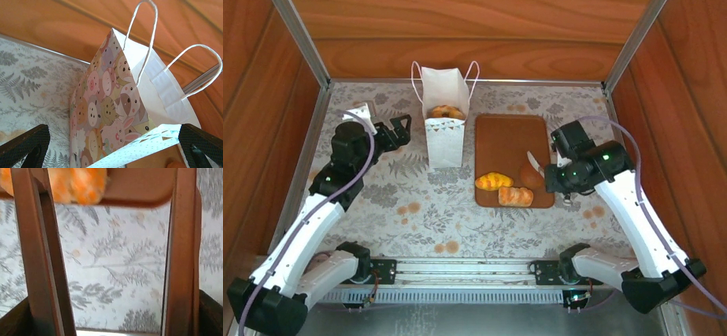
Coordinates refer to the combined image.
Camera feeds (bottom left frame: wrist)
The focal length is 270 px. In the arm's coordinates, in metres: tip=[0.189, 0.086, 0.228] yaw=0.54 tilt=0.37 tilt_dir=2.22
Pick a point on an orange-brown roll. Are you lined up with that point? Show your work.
Orange-brown roll: at (78, 171)
Spot straight below the gripper: (122, 221)
Error right in the image ≈ -0.042 m
Error up in the image ≈ 0.054 m
Image right, in the arm's axes = (cos(yaw), sin(yaw)) = (cos(0.54), sin(0.54)) = (0.858, 0.514)
Image up, in the arm's axes = (-sin(yaw), cos(yaw)) = (-0.514, 0.858)
Move = error right × image right + error up × image up = -0.042 × (0.858, 0.514) + 0.054 × (-0.514, 0.858) = (-0.064, 0.025) m
Goal = tip + move = (0.189, 0.086) + (-0.064, 0.025) = (0.125, 0.111) m
Distance to move = √((-0.064)² + 0.025²) = 0.069 m
Lined up (within 0.02 m)? 0.069 ≥ 0.02, so no
